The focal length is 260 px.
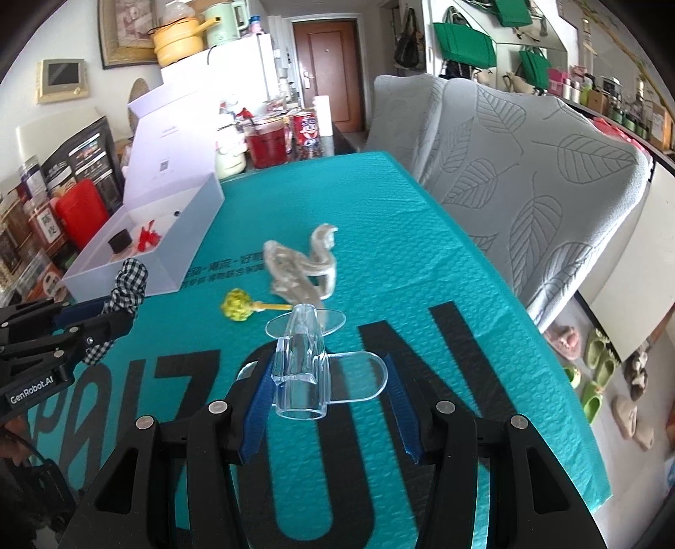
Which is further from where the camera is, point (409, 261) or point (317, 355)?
point (409, 261)

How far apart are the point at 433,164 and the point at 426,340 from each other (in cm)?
44.3

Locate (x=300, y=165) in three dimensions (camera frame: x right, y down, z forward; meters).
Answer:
(-0.059, -0.228, 0.444)

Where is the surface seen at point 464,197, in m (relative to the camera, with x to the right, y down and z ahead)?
(0.243, -0.165, 0.410)

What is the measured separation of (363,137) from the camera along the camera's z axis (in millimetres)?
3219

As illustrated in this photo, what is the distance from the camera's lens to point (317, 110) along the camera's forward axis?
2.043ft

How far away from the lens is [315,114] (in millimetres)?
606

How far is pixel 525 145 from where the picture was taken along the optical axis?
286 millimetres

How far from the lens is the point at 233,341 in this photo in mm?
205

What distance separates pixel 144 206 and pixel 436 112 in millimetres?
741

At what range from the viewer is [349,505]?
11.0 centimetres

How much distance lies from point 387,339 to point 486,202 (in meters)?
0.336

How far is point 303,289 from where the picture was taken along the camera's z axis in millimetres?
197

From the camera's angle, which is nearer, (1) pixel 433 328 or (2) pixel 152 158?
(1) pixel 433 328

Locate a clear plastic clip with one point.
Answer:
(306, 363)

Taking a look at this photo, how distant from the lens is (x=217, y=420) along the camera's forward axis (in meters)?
0.068

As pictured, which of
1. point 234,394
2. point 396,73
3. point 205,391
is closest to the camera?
point 234,394

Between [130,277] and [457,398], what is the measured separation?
0.792ft
